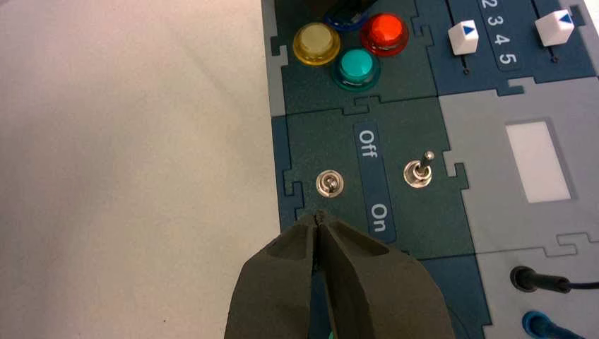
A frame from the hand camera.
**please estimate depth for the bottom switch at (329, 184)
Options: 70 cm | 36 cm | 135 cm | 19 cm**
19 cm

